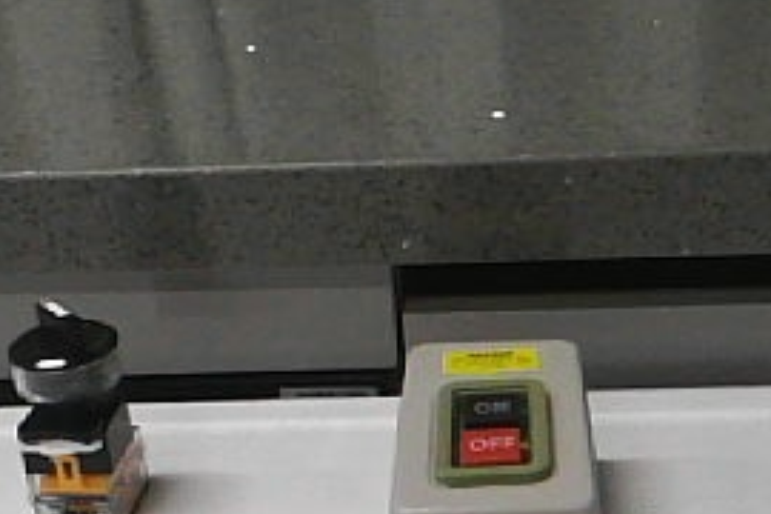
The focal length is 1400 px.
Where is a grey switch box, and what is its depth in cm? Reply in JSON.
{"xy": [498, 506], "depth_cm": 37.5}
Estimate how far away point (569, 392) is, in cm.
42.4
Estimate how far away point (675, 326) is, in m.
0.520
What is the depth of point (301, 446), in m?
0.507
